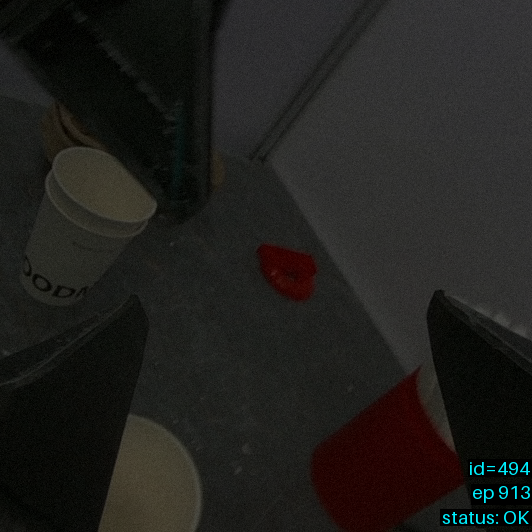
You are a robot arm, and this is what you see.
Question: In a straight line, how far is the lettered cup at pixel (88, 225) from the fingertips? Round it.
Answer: about 29 centimeters

